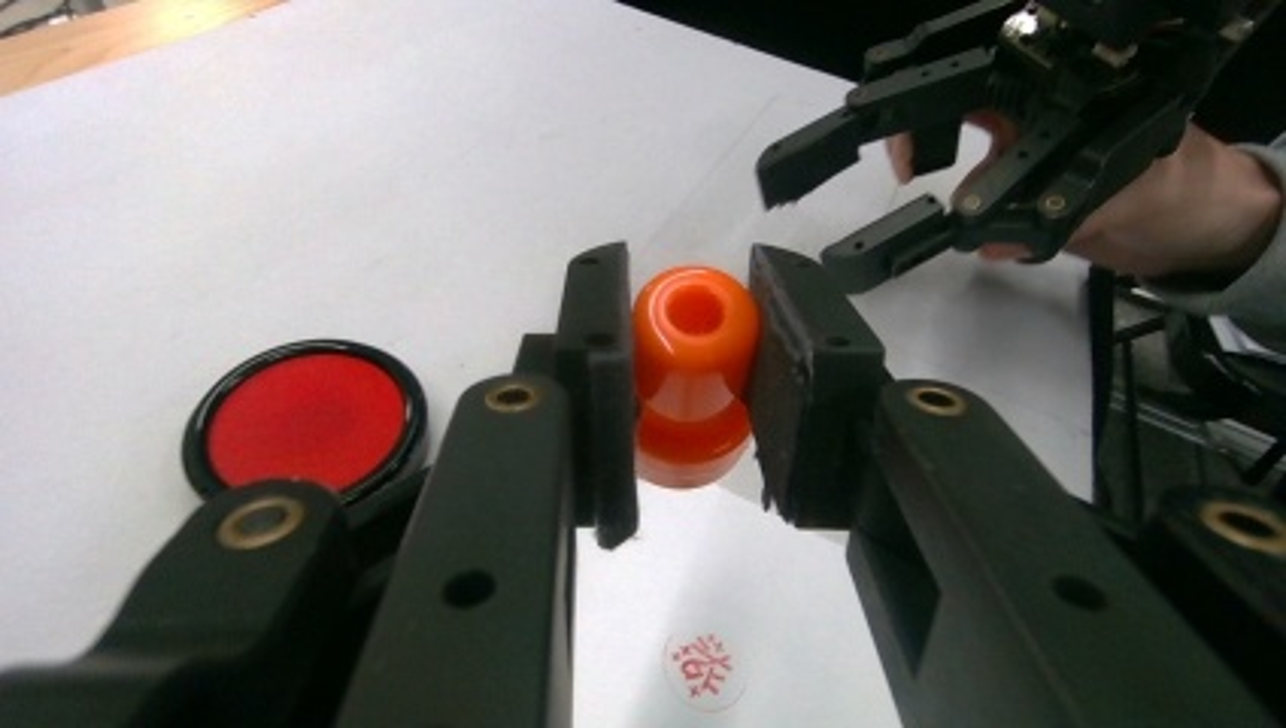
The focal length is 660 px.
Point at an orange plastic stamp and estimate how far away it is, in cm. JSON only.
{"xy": [693, 307], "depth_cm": 10.2}
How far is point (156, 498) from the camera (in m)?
0.19
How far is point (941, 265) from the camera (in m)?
0.33
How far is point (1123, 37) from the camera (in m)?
0.19
